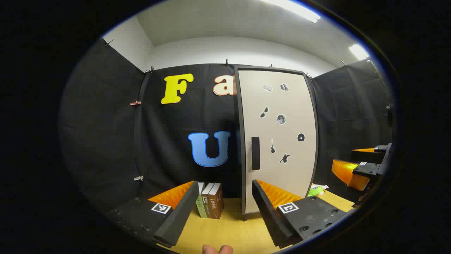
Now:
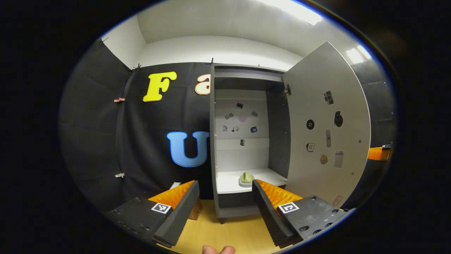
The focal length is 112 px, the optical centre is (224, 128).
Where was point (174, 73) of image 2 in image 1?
[190, 75]
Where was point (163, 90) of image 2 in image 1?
[181, 92]
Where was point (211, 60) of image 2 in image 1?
[225, 61]
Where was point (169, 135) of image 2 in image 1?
[190, 137]
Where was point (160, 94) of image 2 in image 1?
[178, 96]
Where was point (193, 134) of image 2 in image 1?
[215, 134]
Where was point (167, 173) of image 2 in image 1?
[189, 174]
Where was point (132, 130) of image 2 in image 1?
[151, 133]
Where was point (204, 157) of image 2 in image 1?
[225, 157]
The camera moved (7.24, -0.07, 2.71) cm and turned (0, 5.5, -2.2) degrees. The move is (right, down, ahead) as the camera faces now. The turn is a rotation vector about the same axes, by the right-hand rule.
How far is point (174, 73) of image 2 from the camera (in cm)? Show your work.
Same point in image 1: (190, 75)
Lens distortion: too large to triangulate
Depth ≈ 79.2 cm
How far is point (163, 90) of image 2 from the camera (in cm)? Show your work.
Same point in image 1: (181, 92)
Lens distortion: too large to triangulate
Depth ≈ 76.1 cm
